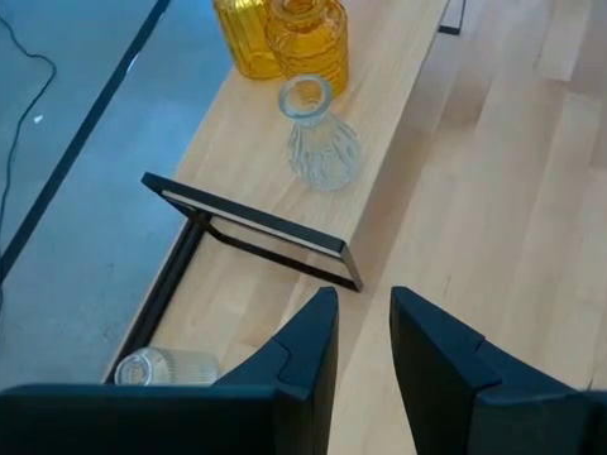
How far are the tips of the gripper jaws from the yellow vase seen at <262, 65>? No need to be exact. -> The gap is 35 cm.
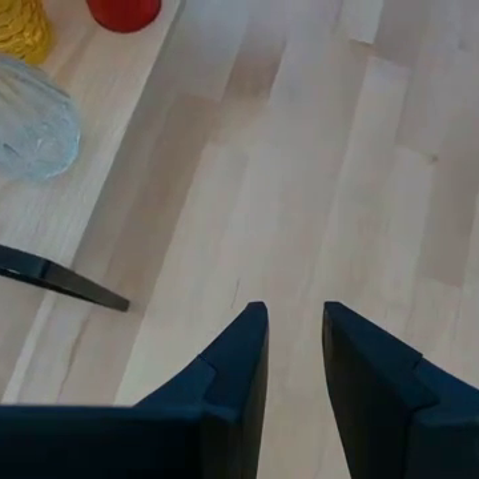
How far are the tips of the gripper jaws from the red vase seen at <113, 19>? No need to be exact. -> The gap is 27 cm.
